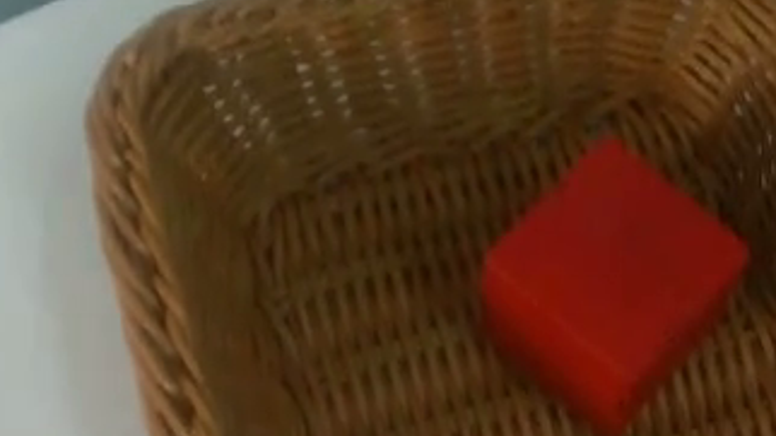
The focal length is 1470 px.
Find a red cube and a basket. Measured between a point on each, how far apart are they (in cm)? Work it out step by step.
Red cube: at (618, 268), depth ≈ 36.5 cm
Basket: at (316, 148), depth ≈ 41.8 cm
Gap across the image ≈ 8.9 cm
Depth gap = 41.8 - 36.5 = 5.3 cm
Total distance = sqrt(gap across the image^2 + depth gap^2) = sqrt(8.9^2 + 5.3^2) = 10.4 cm
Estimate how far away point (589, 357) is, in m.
0.358
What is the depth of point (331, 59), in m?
0.399
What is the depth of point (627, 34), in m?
0.430
